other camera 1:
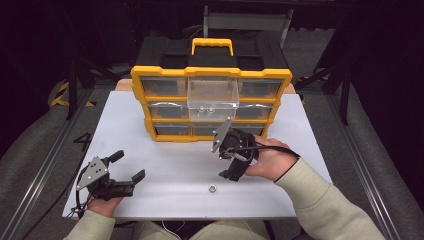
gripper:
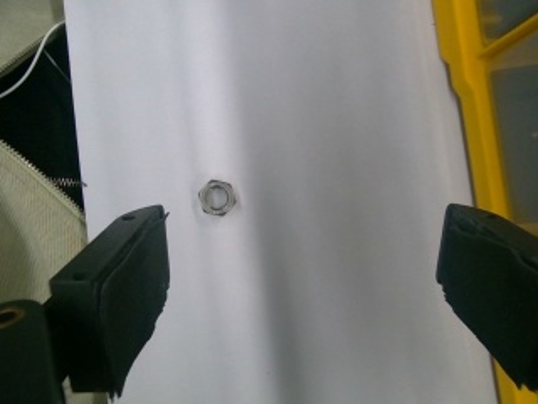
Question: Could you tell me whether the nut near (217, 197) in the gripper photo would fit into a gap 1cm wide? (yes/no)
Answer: no

